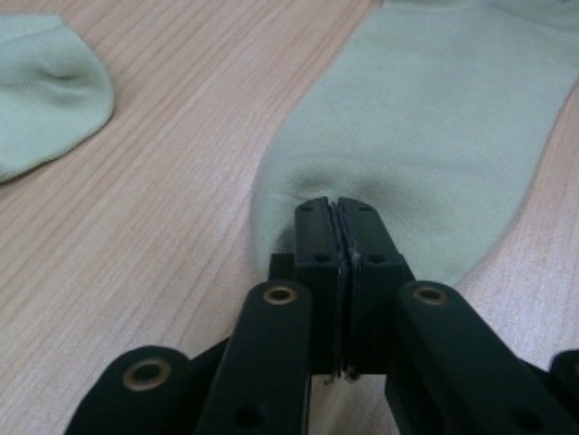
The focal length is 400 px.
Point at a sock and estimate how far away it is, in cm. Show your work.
Pixel: (415, 133)
Opposite edges: (335, 64), (528, 184)
Size in pixels = √((528 - 335)² + (184 - 64)²) = 227 px
True size ≈ 7.9 cm
Distance = focal length × true size / size in pixels = 400 × 7.9 / 227 = 13.9 cm
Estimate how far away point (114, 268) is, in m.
0.12
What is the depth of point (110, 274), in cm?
11.5
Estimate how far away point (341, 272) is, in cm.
7.8
